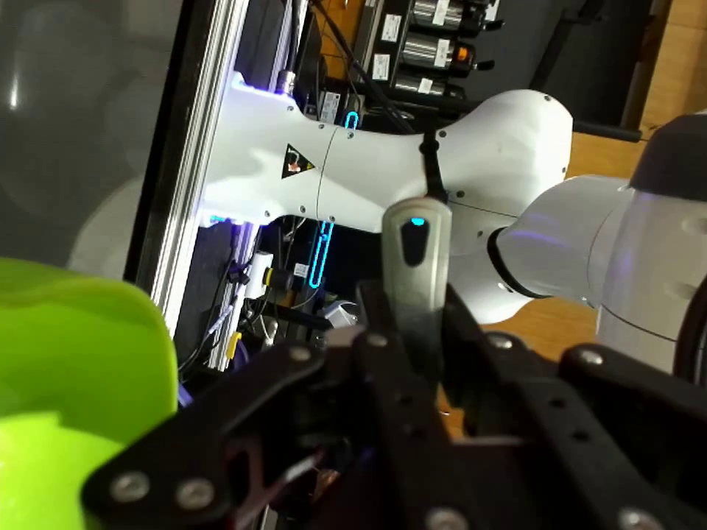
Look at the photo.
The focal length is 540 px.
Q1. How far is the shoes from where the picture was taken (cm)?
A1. No shoes in view, so I can't say.

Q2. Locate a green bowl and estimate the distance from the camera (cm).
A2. 61,339, 17.4 cm

